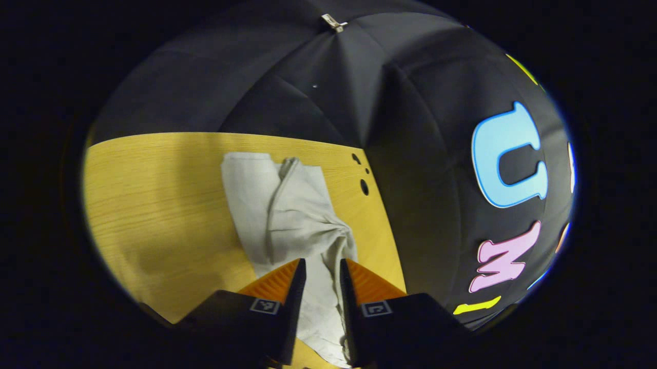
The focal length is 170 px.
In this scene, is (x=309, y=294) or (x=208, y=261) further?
(x=309, y=294)

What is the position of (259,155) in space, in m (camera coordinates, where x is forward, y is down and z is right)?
(0.214, -0.052, -0.097)

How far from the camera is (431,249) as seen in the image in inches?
17.93

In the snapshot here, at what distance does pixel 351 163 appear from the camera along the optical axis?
1.570 feet

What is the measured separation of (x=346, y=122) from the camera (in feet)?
1.797

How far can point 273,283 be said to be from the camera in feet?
0.288

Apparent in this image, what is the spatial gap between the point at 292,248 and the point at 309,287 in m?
0.078

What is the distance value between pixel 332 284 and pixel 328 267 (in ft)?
0.118

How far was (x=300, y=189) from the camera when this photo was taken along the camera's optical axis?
24.0 centimetres

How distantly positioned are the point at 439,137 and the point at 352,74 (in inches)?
13.58

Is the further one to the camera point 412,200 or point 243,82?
point 412,200

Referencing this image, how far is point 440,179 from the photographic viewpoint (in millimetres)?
409

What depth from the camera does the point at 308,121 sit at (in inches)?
21.27

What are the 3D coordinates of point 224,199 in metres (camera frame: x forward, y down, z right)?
(0.159, 0.016, -0.118)

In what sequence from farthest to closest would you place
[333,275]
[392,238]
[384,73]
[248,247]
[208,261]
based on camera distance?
[392,238] > [384,73] > [333,275] > [248,247] > [208,261]

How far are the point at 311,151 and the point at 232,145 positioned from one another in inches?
7.13

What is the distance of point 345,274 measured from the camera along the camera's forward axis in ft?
0.348
